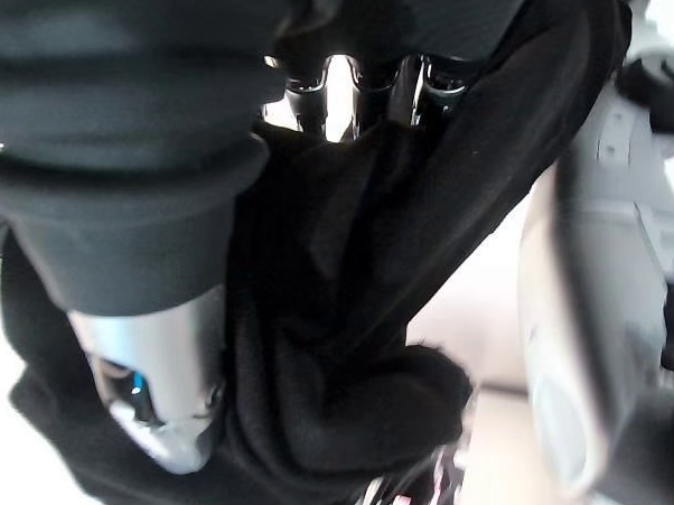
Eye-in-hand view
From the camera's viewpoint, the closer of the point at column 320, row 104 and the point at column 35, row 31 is the point at column 35, row 31.
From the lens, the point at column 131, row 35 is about 4 centimeters away.
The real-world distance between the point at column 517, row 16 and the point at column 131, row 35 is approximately 8 centimeters.
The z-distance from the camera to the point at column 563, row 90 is 9 centimeters.
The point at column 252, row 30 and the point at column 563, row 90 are 7 centimeters apart.
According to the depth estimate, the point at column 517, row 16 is 8 centimeters from the camera.
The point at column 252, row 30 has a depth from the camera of 5 centimeters.
